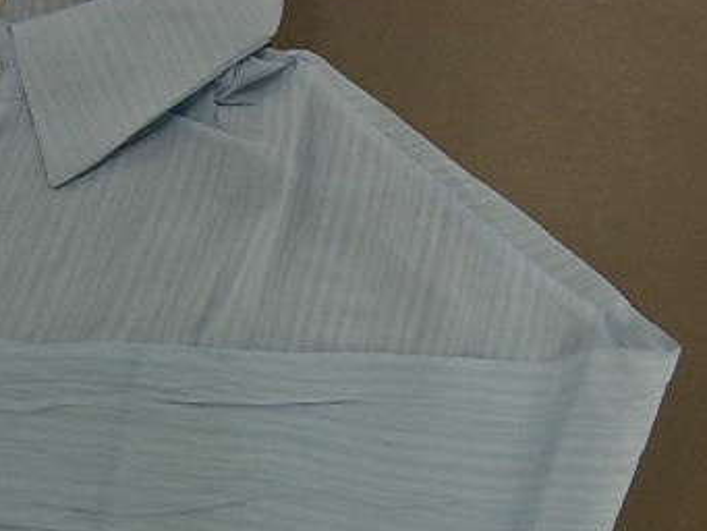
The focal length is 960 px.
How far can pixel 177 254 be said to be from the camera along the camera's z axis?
0.346 meters

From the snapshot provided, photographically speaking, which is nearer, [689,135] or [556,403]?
[556,403]

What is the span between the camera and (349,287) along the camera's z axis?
348 millimetres

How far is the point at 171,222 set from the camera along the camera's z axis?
1.144ft

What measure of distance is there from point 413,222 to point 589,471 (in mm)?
107

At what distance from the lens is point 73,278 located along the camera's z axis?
0.342 metres

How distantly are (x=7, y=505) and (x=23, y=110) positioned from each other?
144mm

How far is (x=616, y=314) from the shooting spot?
0.351 m

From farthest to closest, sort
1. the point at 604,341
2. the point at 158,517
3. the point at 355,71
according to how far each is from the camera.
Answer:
the point at 355,71
the point at 604,341
the point at 158,517

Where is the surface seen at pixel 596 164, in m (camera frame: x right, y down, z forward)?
(0.090, -0.037, 0.366)

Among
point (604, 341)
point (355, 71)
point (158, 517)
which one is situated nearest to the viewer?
point (158, 517)

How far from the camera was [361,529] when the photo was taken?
327 millimetres

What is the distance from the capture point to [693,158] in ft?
1.211

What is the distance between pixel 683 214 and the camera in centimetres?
36.4

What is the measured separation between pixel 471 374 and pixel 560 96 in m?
0.112

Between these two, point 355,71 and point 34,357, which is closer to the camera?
point 34,357

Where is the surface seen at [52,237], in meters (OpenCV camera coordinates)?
(-0.109, -0.010, 0.345)

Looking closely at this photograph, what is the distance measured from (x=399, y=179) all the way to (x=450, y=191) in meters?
0.020

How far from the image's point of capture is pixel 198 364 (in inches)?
13.28

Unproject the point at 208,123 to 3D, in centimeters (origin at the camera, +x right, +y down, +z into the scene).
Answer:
(-5.4, -5.2, 35.6)

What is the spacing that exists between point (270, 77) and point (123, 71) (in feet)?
0.178

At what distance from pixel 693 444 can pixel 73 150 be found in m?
0.247

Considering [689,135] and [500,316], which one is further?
[689,135]
